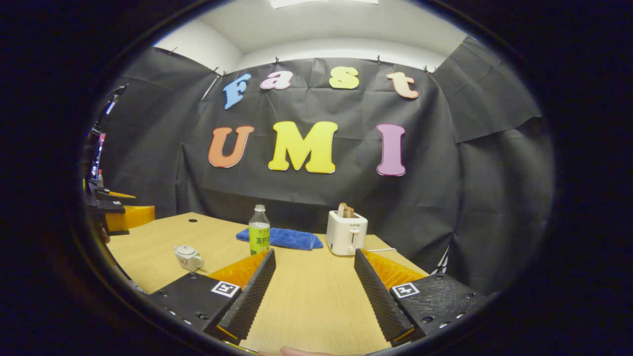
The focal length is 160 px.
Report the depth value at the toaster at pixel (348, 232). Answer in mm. 531
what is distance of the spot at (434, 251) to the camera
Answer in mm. 633
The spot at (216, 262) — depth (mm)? 348
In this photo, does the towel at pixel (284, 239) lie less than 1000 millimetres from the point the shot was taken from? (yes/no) yes
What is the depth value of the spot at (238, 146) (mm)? 892
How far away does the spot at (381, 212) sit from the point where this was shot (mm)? 757
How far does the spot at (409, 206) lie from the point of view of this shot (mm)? 712
